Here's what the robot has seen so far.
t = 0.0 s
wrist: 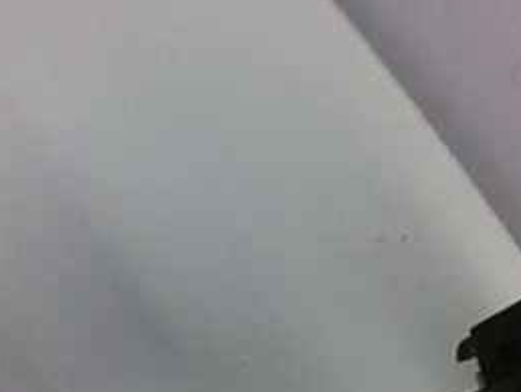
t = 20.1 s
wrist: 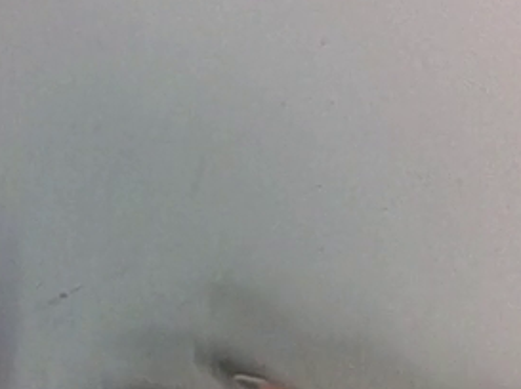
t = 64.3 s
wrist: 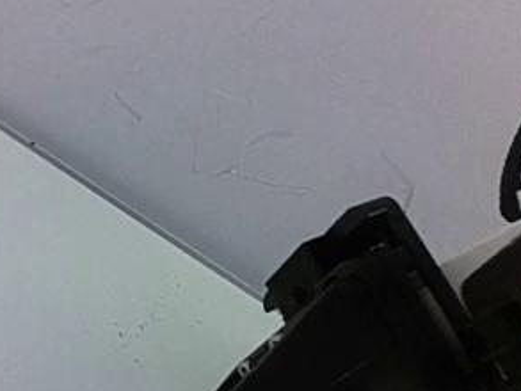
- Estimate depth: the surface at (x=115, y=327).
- Approximately 591 mm.
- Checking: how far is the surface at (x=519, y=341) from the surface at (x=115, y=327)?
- Approximately 538 mm.
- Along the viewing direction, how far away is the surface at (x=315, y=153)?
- Approximately 645 mm.
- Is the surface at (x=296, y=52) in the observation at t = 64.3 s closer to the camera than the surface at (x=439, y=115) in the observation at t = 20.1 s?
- Nope.
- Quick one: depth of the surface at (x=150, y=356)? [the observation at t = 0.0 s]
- Approximately 373 mm.
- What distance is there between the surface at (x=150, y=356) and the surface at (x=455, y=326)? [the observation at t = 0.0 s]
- Approximately 259 mm.
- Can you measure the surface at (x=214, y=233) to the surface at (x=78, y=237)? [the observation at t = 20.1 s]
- Approximately 50 mm.
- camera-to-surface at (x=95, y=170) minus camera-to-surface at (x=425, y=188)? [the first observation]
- Approximately -163 mm.
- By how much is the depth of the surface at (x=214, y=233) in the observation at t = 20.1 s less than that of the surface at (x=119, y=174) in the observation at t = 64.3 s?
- 509 mm.
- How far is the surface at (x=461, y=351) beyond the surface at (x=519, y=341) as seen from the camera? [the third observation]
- Approximately 41 mm.
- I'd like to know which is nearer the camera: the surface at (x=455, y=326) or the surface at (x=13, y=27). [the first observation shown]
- The surface at (x=13, y=27).
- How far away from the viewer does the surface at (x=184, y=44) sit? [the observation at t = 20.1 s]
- Approximately 244 mm.
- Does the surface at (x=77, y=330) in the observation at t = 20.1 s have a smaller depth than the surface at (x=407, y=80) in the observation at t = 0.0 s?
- Yep.
